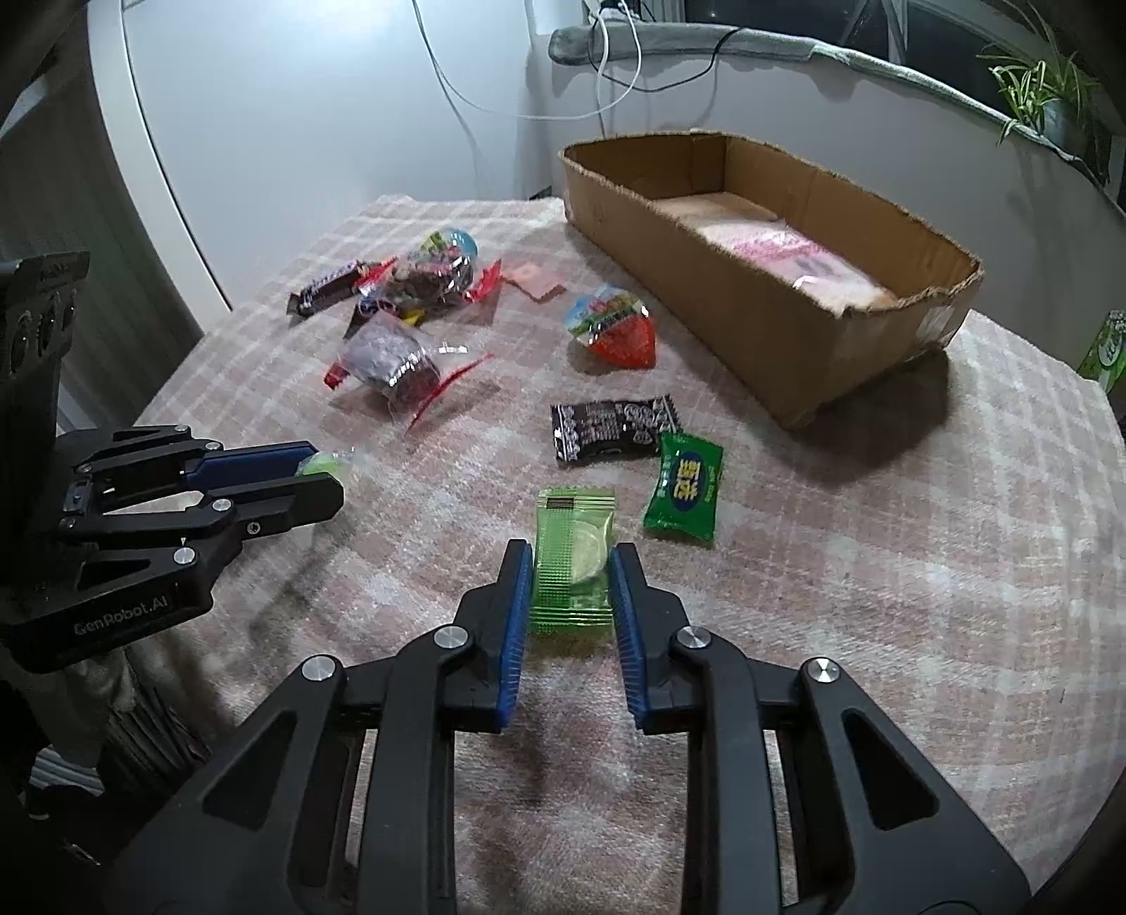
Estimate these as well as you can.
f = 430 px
Comparing how far the pink packet near (782, 250) and the dark-green packet near (687, 486) are from the camera, the nearer is the dark-green packet.
The camera is separated from the flat light-green packet near (574, 556) by 12.7 centimetres.
At its longest, the black packet near (613, 426) measures roughly 5.2 centimetres.
Weighing the black packet near (613, 426) against the red jelly cup near (616, 334) for camera distance, the nearer is the black packet.
From the lens, the long open cardboard box near (704, 310) is about 18.5 centimetres away.
Measured point to point, the long open cardboard box near (704, 310) and the flat light-green packet near (574, 556) are 12.7 centimetres apart.
